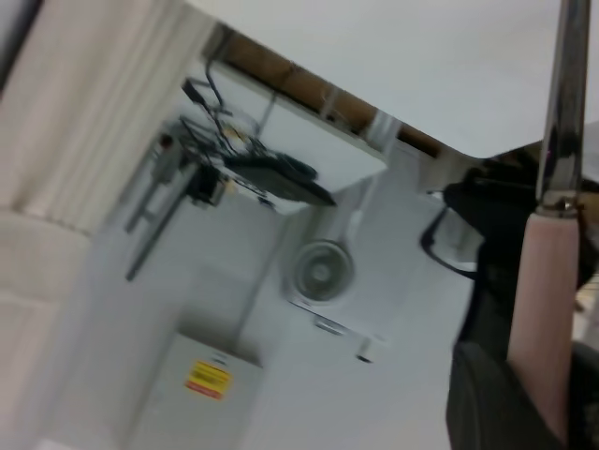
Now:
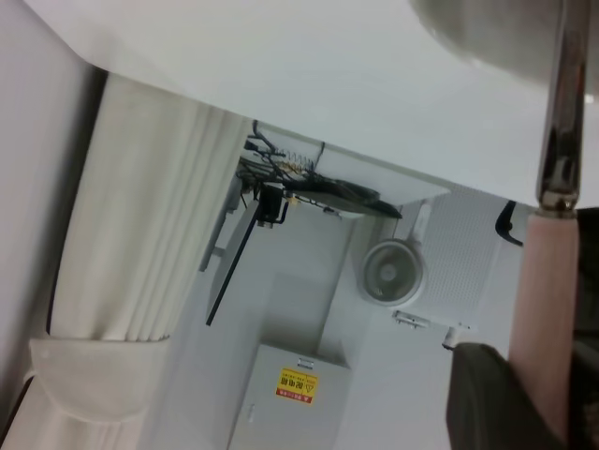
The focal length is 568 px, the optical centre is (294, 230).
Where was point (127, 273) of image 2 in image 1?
[60, 147]
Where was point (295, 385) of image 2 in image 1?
[206, 380]
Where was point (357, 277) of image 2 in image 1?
[284, 278]
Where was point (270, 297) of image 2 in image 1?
[194, 288]
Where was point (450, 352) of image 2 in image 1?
[366, 364]
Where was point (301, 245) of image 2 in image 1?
[232, 239]
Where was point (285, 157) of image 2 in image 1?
[232, 116]
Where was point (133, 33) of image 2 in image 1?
out of view
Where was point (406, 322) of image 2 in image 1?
[325, 328]
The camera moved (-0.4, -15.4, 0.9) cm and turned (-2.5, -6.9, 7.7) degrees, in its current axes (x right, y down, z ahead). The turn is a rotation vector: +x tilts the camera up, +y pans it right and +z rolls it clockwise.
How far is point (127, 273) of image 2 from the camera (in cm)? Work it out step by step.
Same point in image 1: (60, 147)
Lens distortion: small
With the camera's turn undone = (60, 147) rotated by (2.5, 6.9, -7.7) degrees = (125, 152)
Disparity in y = 152 - 273 = -121 px
Pixels from centre = 152 - 230 = -78 px
Depth = (focal length × move down - pixels from centre × move ahead) / disparity = (568 × (-15.4) - (-78) × 0.9) / (-121) = (-8747.2 - (-70.2)) / (-121) = -8677 / (-121) = 71.7 cm
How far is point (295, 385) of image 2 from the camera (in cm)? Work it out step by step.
Same point in image 1: (206, 380)
Lens distortion: small
With the camera's turn undone = (206, 380) rotated by (2.5, 6.9, -7.7) degrees = (294, 358)
Disparity in y = 358 - 385 = -27 px
Pixels from centre = 358 - 230 = 128 px
Depth = (focal length × move down - pixels from centre × move ahead) / disparity = (568 × (-15.4) - 128 × 0.9) / (-27) = (-8747.2 - 115.2) / (-27) = -8862.4 / (-27) = 328.2 cm
